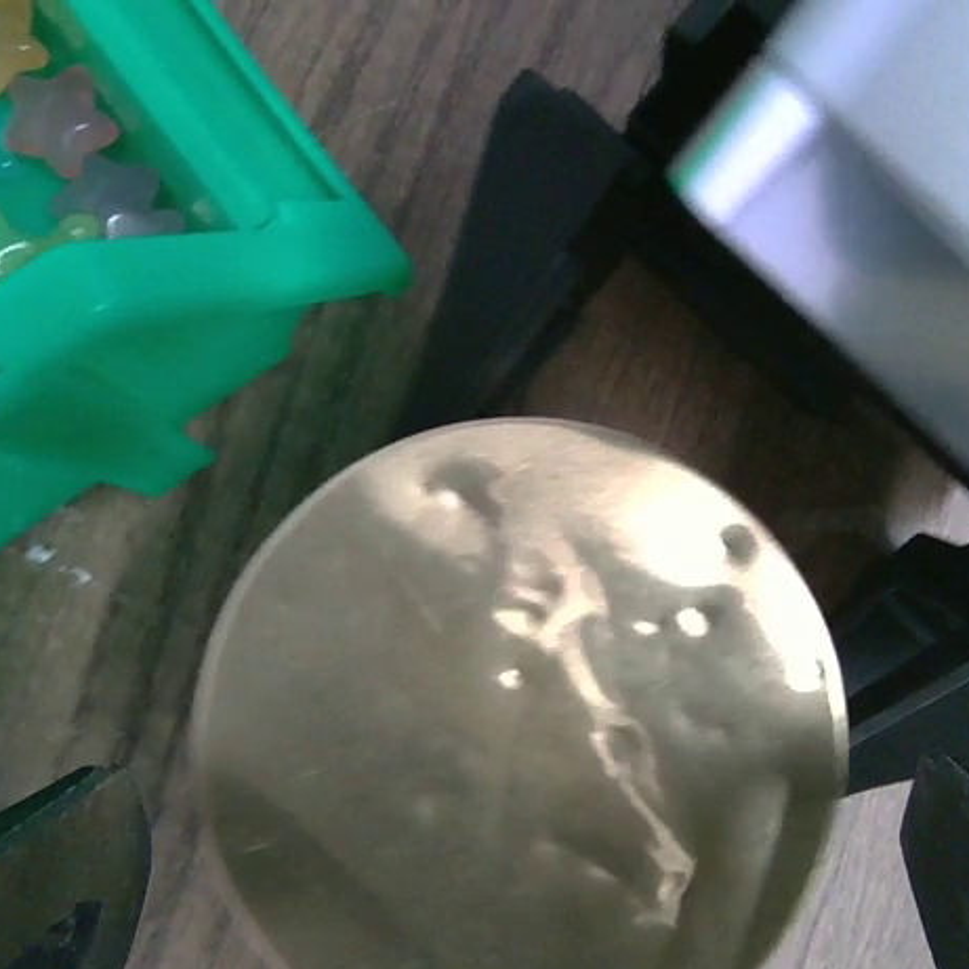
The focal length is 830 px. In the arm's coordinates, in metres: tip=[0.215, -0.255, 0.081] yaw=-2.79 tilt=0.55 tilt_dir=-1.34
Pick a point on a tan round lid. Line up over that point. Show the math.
Tan round lid: at (520, 709)
Going straight down, the gripper lands at: (521, 795)
Offset right in the image ≈ 0.000 m
Offset up in the image ≈ 0.011 m
Image right, in the arm's axes = (cos(yaw), sin(yaw)) = (cos(-2.79), sin(-2.79)) = (-0.939, -0.344)
Image up, in the arm's axes = (-sin(yaw), cos(yaw)) = (0.344, -0.939)
Move = offset right × image right + offset up × image up = 0.000 × (-0.939, -0.344) + 0.011 × (0.344, -0.939) = (0.004, -0.010) m
Target = tip + move = (0.215, -0.255) + (0.004, -0.010) = (0.219, -0.265) m
Distance to move = √(0.004² + (-0.010)²) = 0.011 m
Lined up already (within 0.02 m)? 0.011 < 0.02, so yes
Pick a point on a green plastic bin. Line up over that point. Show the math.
Green plastic bin: at (53, 387)
Going straight down, the gripper lands at: (521, 795)
Offset right in the image ≈ -0.058 m
Offset up in the image ≈ 0.050 m
Image right, in the arm's axes = (cos(yaw), sin(yaw)) = (cos(-2.79), sin(-2.79)) = (-0.939, -0.344)
Image up, in the arm's axes = (-sin(yaw), cos(yaw)) = (0.344, -0.939)
Move = offset right × image right + offset up × image up = -0.058 × (-0.939, -0.344) + 0.050 × (0.344, -0.939) = (0.072, -0.027) m
Target = tip + move = (0.215, -0.255) + (0.072, -0.027) = (0.287, -0.282) m
Distance to move = √(0.072² + (-0.027)²) = 0.077 m
Lined up already (within 0.02 m)? 0.077 ≥ 0.02, so no
